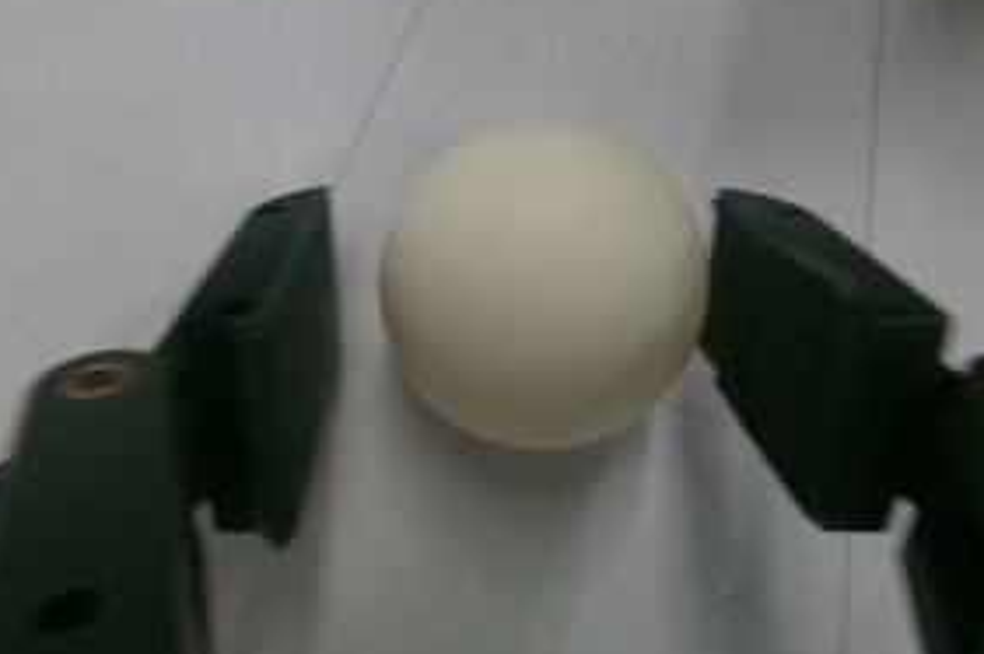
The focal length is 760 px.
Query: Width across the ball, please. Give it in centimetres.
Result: Just about 3.5 cm.
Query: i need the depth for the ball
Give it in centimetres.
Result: It's roughly 7.9 cm from the lens.
